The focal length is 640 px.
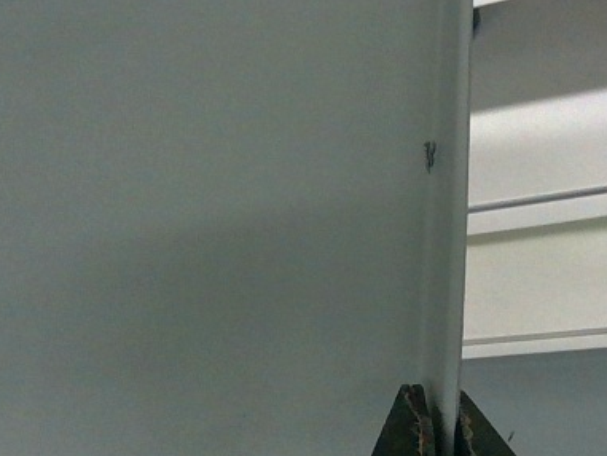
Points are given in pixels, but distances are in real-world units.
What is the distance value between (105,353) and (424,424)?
7.2 centimetres

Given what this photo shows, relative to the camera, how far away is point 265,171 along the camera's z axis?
0.445 ft

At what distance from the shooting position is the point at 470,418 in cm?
8.4

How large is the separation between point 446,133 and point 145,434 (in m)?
0.077

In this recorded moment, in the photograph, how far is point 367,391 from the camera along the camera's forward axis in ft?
0.351

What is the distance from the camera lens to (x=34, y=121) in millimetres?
169

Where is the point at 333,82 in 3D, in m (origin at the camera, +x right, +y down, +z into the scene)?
(0.007, -0.031, 0.140)

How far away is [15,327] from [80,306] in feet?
0.052

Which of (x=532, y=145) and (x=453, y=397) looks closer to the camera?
(x=453, y=397)

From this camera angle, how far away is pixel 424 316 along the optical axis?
107 millimetres

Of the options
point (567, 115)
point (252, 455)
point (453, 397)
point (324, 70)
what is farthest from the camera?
point (567, 115)

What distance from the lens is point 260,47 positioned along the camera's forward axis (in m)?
0.152

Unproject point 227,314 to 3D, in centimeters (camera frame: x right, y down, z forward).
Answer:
(-1.4, 1.7, 12.4)

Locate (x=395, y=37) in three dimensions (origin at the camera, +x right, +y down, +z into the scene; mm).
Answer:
(20, -41, 138)

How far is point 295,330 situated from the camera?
11.7cm

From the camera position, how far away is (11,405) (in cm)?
13.3

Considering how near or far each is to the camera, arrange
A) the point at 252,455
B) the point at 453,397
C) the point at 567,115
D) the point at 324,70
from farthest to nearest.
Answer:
the point at 567,115, the point at 324,70, the point at 252,455, the point at 453,397

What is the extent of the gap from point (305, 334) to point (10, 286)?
7.2 centimetres

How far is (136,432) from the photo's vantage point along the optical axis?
11.9 centimetres

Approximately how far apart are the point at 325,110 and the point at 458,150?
39mm

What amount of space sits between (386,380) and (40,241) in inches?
3.44

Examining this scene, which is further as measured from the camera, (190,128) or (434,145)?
(190,128)
